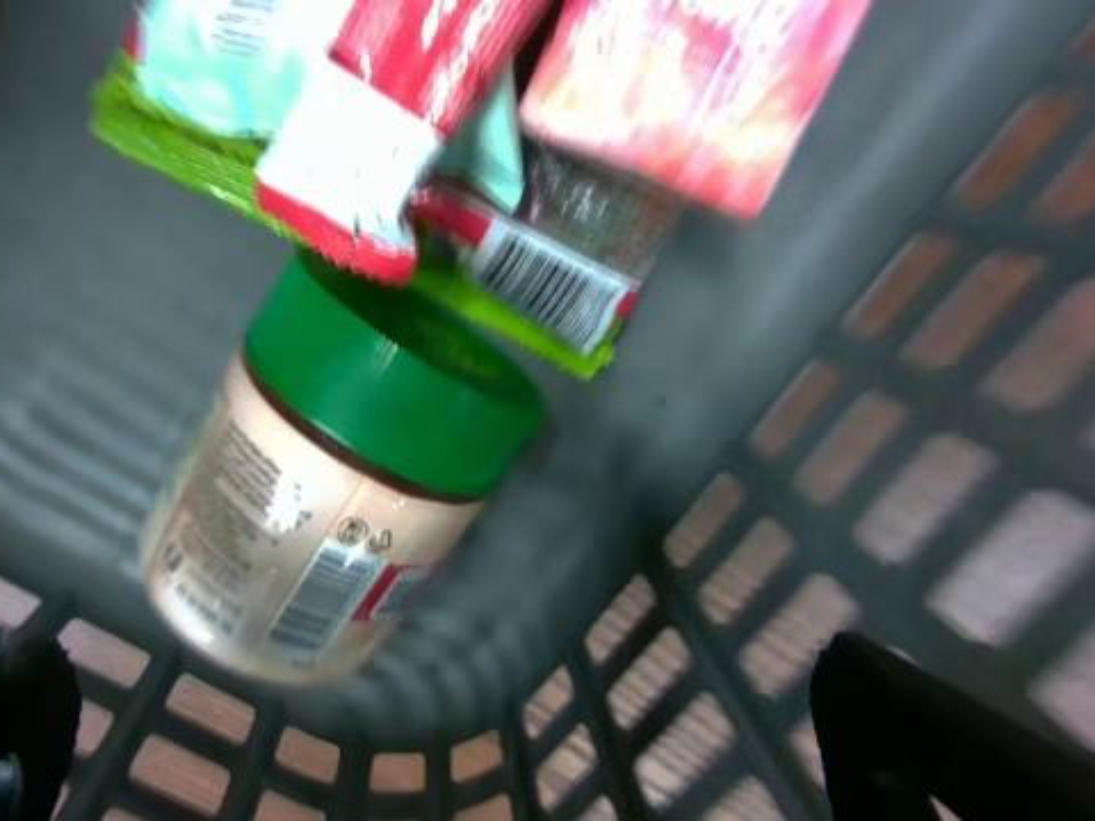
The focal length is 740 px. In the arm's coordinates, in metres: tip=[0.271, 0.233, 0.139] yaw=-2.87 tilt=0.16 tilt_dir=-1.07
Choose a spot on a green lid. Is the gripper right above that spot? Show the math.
Green lid: pixel (363, 354)
Going straight down, the gripper lands at: (454, 491)
Error right in the picture ≈ -0.018 m
Error up in the picture ≈ 0.029 m
Picture right, in the arm's axes = (cos(yaw), sin(yaw)) = (cos(-2.87), sin(-2.87)) = (-0.963, -0.268)
Picture up, in the arm's axes = (-sin(yaw), cos(yaw)) = (0.268, -0.963)
Move = error right × picture right + error up × picture up = -0.018 × (-0.963, -0.268) + 0.029 × (0.268, -0.963) = (0.025, -0.023) m
New position = tip + move = (0.271, 0.233) + (0.025, -0.023) = (0.296, 0.210) m
Distance to move = √(0.025² + (-0.023)²) = 0.034 m
Lined up (within 0.02 m)? 0.034 ≥ 0.02, so no
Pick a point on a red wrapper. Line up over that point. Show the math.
Red wrapper: pixel (409, 71)
Going straight down, the gripper lands at: (454, 491)
Error right in the picture ≈ -0.009 m
Error up in the picture ≈ 0.078 m
Picture right, in the arm's axes = (cos(yaw), sin(yaw)) = (cos(-2.87), sin(-2.87)) = (-0.963, -0.268)
Picture up, in the arm's axes = (-sin(yaw), cos(yaw)) = (0.268, -0.963)
Move = error right × picture right + error up × picture up = -0.009 × (-0.963, -0.268) + 0.078 × (0.268, -0.963) = (0.030, -0.073) m
New position = tip + move = (0.271, 0.233) + (0.030, -0.073) = (0.301, 0.160) m
Distance to move = √(0.030² + (-0.073)²) = 0.079 m
Already lined up (within 0.02 m)? 0.079 ≥ 0.02, so no
